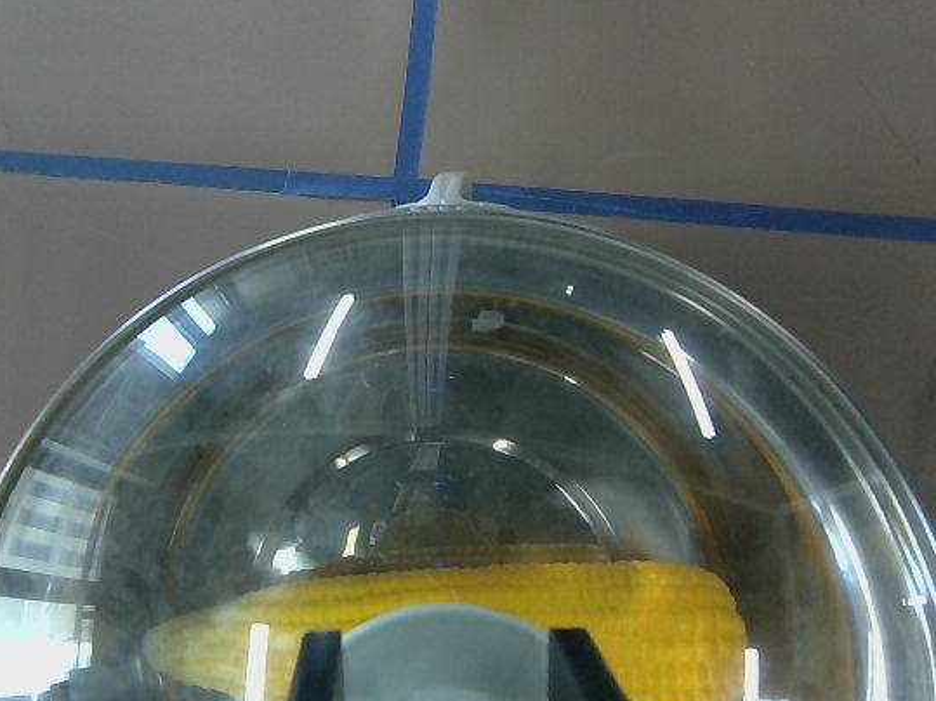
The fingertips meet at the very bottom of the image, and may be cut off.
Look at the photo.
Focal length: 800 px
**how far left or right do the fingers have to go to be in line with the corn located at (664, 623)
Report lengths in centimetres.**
6.6 cm right, approximately.

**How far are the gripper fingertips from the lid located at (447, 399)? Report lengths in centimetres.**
12.3 cm.

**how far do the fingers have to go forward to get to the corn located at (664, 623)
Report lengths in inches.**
Roughly 2.5 in.

